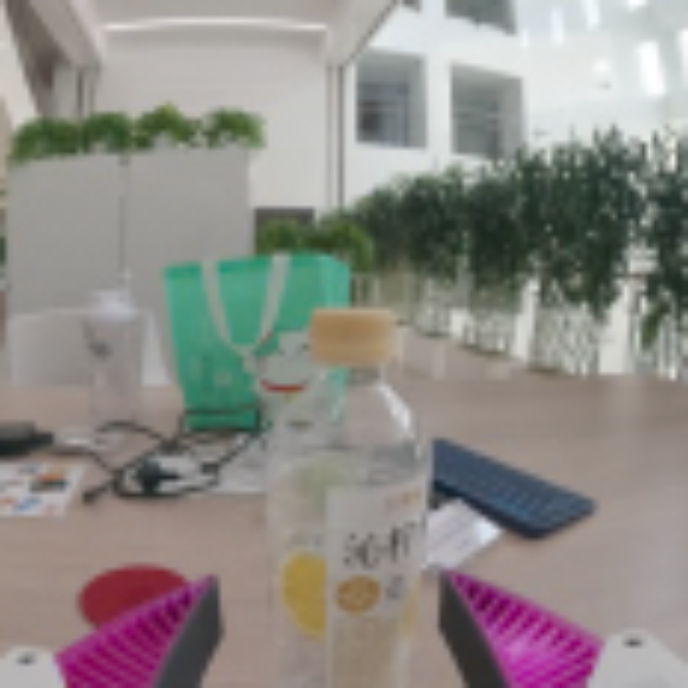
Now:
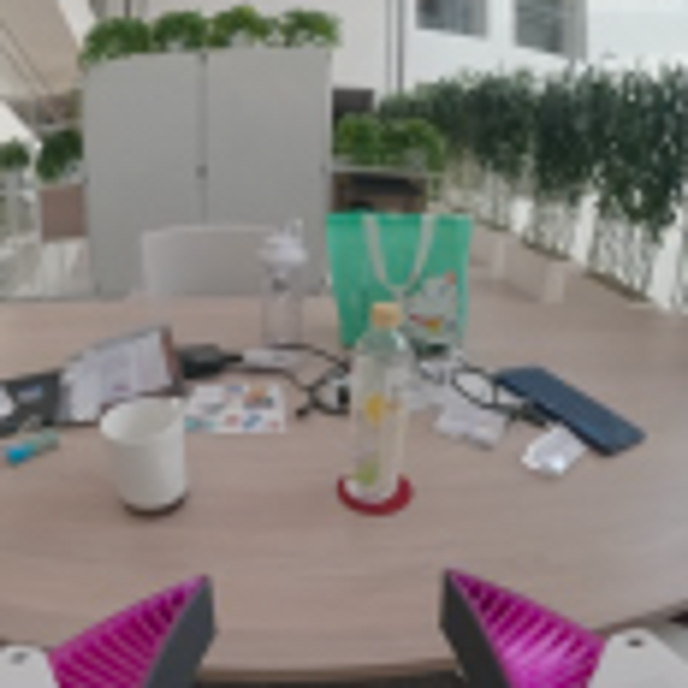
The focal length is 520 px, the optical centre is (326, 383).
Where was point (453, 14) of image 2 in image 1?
[394, 128]
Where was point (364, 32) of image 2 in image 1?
[305, 149]
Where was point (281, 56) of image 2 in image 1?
[202, 158]
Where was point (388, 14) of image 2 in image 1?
[328, 130]
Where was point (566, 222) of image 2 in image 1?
[505, 319]
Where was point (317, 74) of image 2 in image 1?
[236, 175]
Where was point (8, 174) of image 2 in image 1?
out of view
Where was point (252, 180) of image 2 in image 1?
hidden
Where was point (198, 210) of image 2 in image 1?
hidden
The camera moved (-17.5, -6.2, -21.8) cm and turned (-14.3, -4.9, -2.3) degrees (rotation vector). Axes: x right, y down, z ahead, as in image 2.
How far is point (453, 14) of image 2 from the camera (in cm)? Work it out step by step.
In image 1: (394, 128)
Lens distortion: too large to triangulate
Depth ≈ 554.5 cm
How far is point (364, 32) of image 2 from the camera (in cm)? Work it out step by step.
In image 1: (305, 149)
Lens distortion: too large to triangulate
Depth ≈ 610.4 cm
